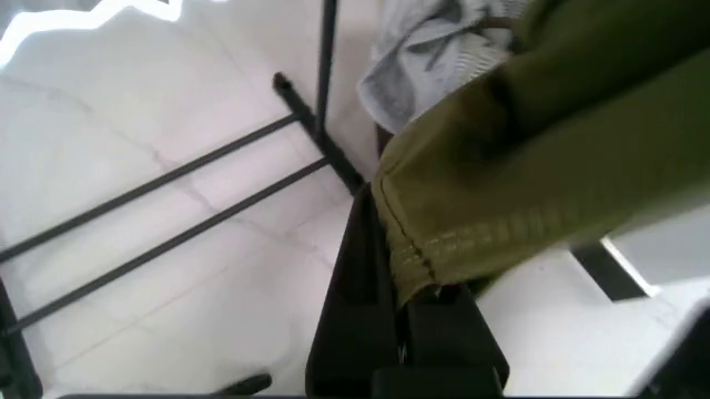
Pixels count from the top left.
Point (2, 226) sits 0.71m from the camera.
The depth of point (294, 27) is 1.03m.
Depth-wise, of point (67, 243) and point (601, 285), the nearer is point (67, 243).
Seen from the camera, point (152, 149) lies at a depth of 0.82m.
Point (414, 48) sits 0.43m from the camera.
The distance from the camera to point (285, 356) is 0.68m.
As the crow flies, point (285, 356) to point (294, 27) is 0.87m.
